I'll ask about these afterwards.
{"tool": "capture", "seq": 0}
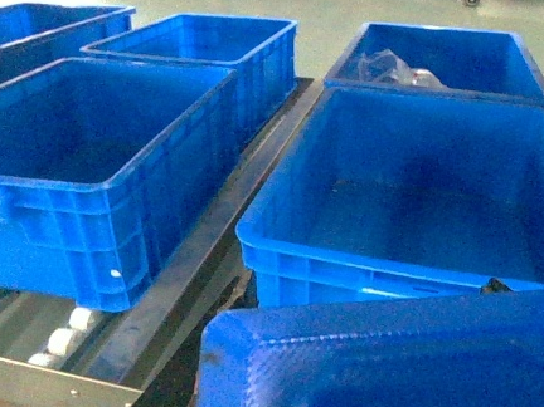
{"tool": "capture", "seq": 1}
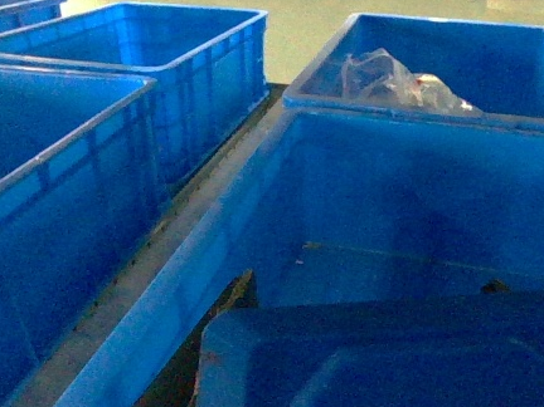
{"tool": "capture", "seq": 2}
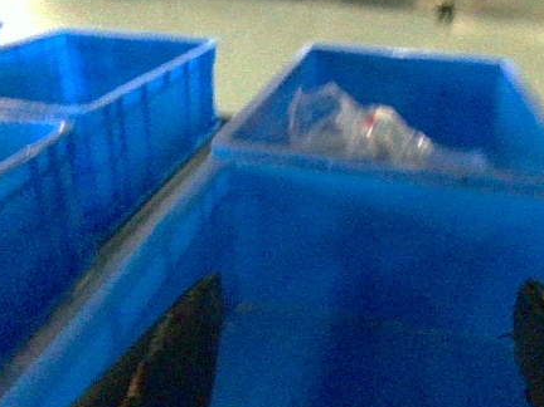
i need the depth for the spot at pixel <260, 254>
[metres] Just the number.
0.494
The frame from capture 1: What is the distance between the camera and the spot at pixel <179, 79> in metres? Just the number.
0.655
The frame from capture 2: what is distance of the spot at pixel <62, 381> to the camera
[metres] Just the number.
0.256
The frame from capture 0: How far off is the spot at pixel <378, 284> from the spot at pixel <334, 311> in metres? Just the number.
0.344
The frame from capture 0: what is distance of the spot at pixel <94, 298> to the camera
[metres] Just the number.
0.581
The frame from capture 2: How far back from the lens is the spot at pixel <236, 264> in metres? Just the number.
0.502
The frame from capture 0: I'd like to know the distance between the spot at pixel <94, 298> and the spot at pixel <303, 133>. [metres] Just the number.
0.299
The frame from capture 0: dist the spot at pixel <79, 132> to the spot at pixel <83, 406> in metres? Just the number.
0.578
